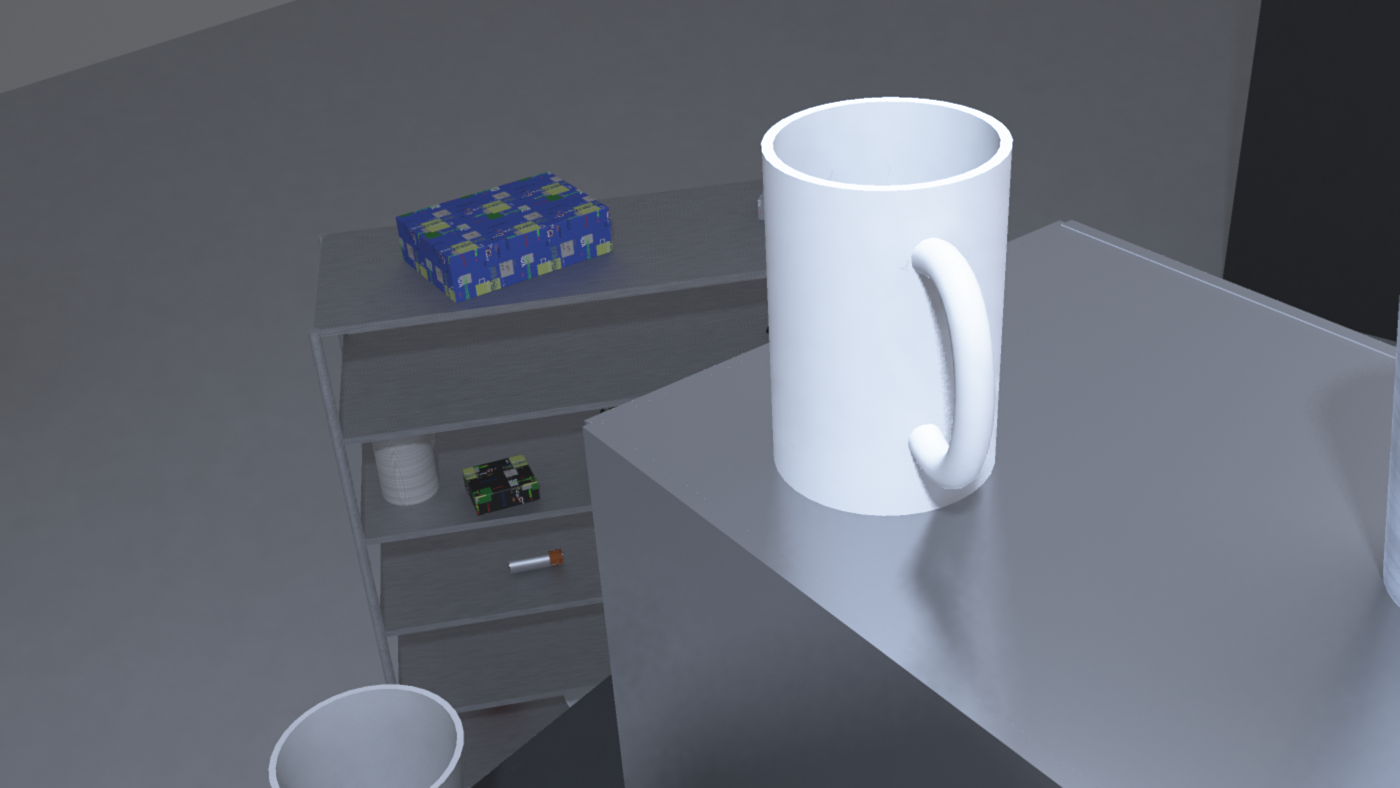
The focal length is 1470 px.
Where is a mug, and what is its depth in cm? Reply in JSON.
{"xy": [884, 300], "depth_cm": 38.4}
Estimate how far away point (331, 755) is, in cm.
68.6
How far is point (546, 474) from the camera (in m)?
1.877
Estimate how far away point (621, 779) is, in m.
0.763
